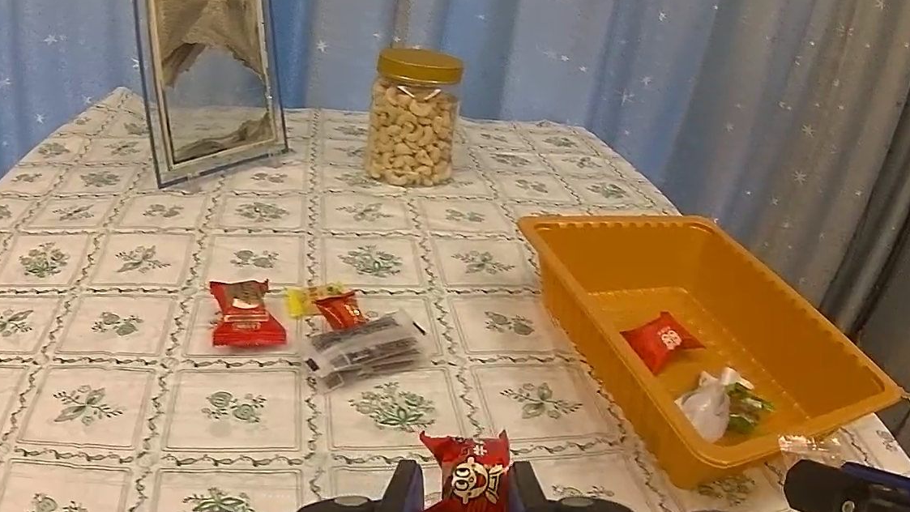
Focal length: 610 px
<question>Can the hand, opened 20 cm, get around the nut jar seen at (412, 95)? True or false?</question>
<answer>True.</answer>
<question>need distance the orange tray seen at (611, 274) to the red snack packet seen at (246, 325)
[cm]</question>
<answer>31.1 cm.</answer>
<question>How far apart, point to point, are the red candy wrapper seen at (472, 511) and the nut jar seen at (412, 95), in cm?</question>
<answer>55.1 cm.</answer>
